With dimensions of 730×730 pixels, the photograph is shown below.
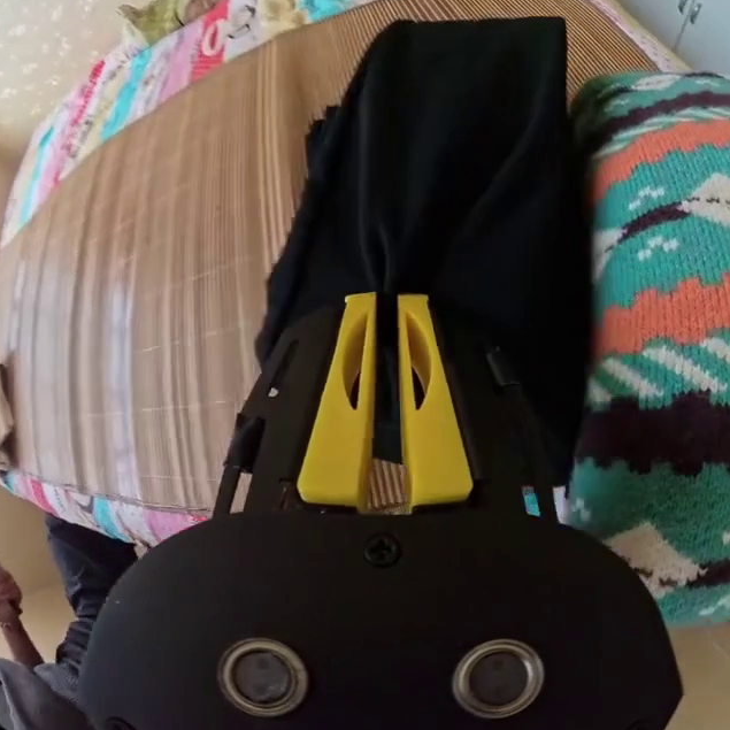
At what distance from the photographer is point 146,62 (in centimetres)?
60.4

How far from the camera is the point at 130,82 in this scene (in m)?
0.614

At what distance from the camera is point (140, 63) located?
2.006ft

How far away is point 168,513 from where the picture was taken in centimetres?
41.8

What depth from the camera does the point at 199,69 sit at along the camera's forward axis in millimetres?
504

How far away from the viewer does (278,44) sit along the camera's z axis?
43.4 centimetres
